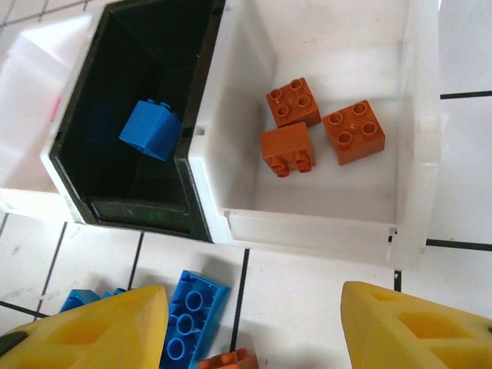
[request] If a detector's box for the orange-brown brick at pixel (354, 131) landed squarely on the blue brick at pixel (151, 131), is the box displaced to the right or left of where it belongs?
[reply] left
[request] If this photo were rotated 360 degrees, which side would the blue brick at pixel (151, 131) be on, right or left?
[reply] left
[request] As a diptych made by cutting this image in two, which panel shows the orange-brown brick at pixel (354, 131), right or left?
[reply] right
